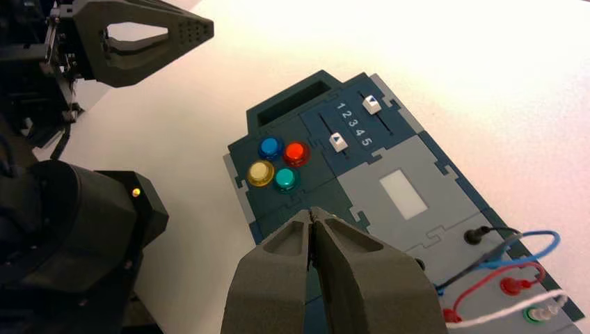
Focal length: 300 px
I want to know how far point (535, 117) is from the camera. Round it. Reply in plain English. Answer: The range from the camera to point (535, 117) is 38 cm.
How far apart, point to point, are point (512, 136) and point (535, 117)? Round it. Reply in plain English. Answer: Point (512, 136) and point (535, 117) are 4 cm apart.
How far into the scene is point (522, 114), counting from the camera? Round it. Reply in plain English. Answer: Looking through the camera, point (522, 114) is about 39 cm away.
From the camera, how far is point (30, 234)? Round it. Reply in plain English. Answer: Relative to the camera, point (30, 234) sits at a depth of 25 cm.
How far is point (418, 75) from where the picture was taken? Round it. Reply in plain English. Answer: Point (418, 75) has a depth from the camera of 45 cm.
